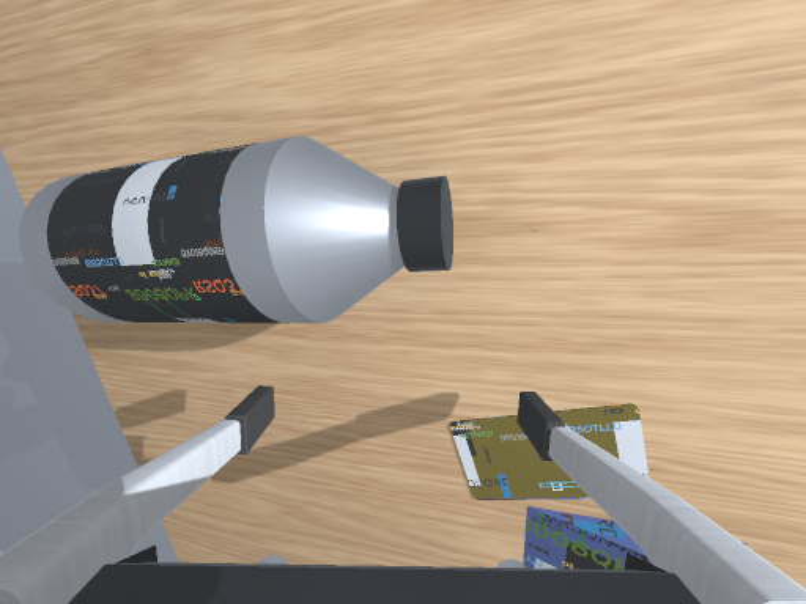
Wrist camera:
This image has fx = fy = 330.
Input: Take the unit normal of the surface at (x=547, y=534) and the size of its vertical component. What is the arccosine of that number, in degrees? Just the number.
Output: 17
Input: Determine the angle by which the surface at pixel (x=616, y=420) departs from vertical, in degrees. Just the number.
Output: 90
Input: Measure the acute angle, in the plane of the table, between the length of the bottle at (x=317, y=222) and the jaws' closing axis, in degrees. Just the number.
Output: 8
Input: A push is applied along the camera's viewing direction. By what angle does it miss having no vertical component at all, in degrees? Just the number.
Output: 65
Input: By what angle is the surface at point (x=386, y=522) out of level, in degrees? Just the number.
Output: 0
